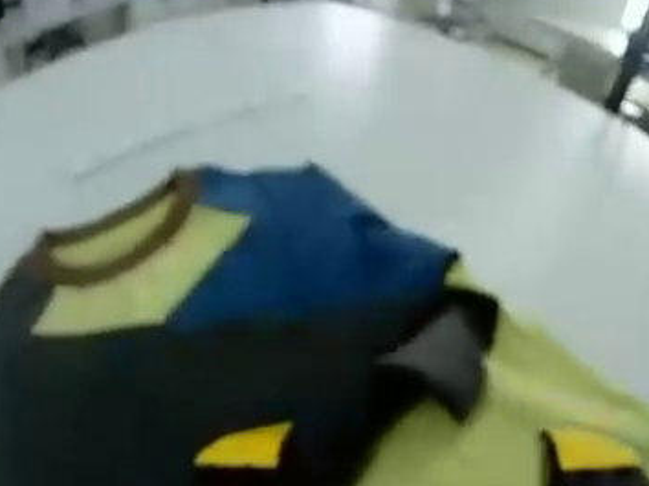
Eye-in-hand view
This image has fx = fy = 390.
How far would I have to move to get from pixel (330, 228) to pixel (569, 288) in a straight line (centimetres)? Roughly is fine. Digits only.
17
i need the depth for pixel (569, 288)
Answer in centimetres. Roughly is fine. Digits only.
23
how far apart pixel (605, 46) and pixel (374, 68)
Answer in centimetres. Roughly is fine. Digits only.
196
What is the depth value of pixel (330, 228) (centimetres)? Roughly is fine. Digits only.
25
Which is closer: pixel (299, 151), pixel (164, 206)?
pixel (164, 206)
